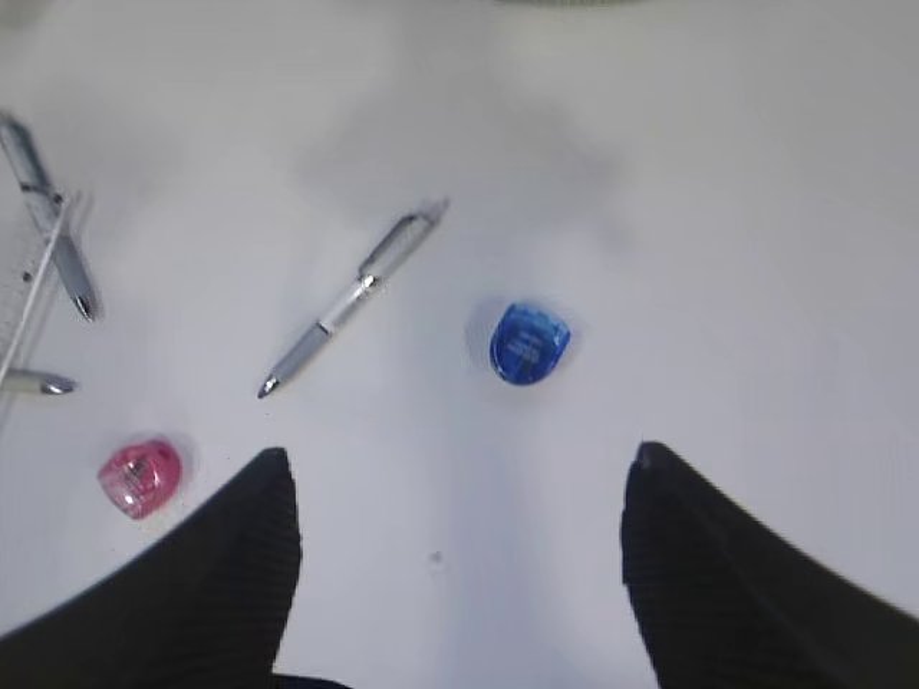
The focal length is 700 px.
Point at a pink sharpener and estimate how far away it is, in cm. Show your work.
Position in the image: (141, 477)
Endpoints: (119, 451), (168, 500)
Apparent size = √((168 − 119)² + (500 − 451)²) = 69 px
True size ≈ 3.9 cm
Distance from the camera = focal length × true size ÷ apparent size = 700 × 3.9 ÷ 69 = 39.6 cm
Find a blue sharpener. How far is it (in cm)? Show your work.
Position in the image: (526, 342)
Endpoints: (495, 326), (558, 364)
Apparent size = √((558 − 495)² + (364 − 326)²) = 74 px
True size ≈ 3.7 cm
Distance from the camera = focal length × true size ÷ apparent size = 700 × 3.7 ÷ 74 = 35.0 cm
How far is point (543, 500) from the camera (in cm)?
37.2
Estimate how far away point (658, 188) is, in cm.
36.8
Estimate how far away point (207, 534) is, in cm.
8.9
